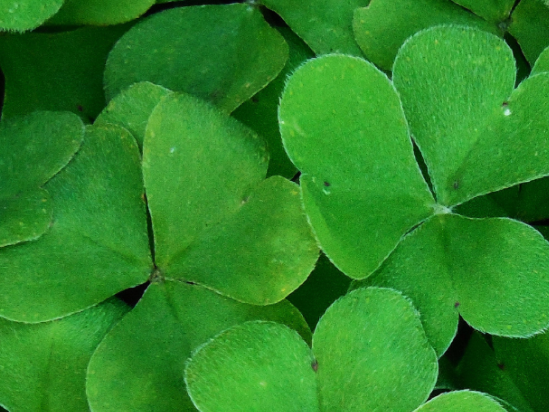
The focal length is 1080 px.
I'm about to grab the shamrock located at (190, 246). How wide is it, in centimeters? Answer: about 3.1 centimeters
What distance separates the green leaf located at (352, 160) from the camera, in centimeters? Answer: about 10.6 centimeters
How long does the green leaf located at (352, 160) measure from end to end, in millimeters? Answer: about 21 millimeters
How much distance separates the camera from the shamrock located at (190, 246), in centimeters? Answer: about 10.8 centimeters
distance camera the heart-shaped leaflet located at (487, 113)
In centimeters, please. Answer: about 10.8 centimeters
